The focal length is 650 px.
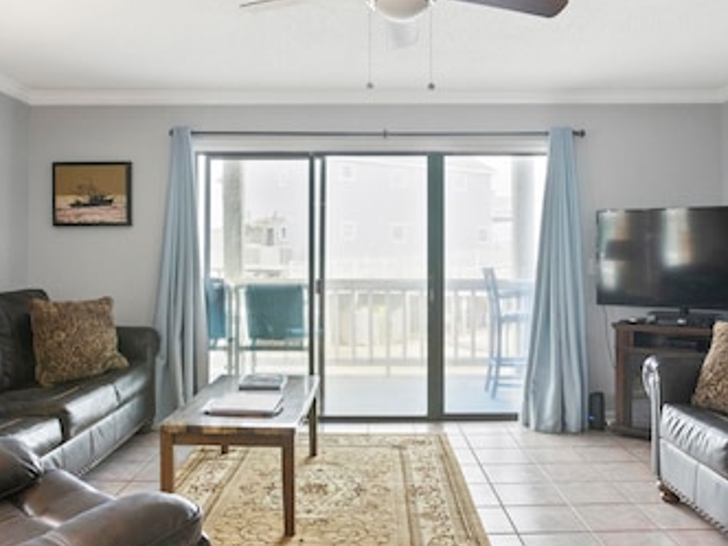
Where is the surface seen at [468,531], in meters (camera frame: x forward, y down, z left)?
(2.93, 1.15, -0.46)

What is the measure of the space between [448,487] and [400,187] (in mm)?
2243

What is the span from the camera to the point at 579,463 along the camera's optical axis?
12.8 ft

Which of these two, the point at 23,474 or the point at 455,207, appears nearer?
the point at 23,474

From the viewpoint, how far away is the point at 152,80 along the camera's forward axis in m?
4.36

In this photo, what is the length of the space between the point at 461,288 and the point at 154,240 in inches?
90.6

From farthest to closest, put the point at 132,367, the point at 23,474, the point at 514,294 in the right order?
the point at 514,294 > the point at 132,367 > the point at 23,474

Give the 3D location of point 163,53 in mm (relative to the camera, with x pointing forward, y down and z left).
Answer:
(3777, -1284, 1173)

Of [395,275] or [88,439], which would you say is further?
[395,275]

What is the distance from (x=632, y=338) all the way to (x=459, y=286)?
126 centimetres

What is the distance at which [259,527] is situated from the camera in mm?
2969

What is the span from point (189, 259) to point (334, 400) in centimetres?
150

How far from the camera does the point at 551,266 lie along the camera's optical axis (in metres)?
4.62

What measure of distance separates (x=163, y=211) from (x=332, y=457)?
215cm

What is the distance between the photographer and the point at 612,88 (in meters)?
4.62

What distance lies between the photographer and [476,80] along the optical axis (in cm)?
434

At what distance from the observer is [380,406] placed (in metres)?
4.95

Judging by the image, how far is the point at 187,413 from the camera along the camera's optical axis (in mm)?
3018

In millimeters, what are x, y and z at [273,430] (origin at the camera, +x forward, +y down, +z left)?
(2758, 661, 382)

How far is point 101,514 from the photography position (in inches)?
57.3

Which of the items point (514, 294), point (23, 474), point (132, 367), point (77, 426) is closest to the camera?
point (23, 474)

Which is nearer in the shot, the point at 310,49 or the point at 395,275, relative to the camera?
the point at 310,49

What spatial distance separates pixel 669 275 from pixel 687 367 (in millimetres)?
1100
